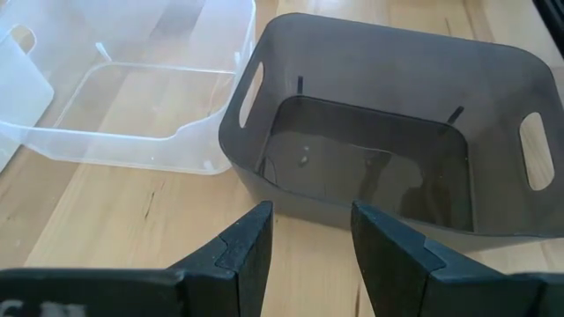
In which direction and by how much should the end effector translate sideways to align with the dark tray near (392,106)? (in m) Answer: 0.090 metres right.
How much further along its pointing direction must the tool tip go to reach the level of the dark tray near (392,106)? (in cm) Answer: 17.1 centimetres.
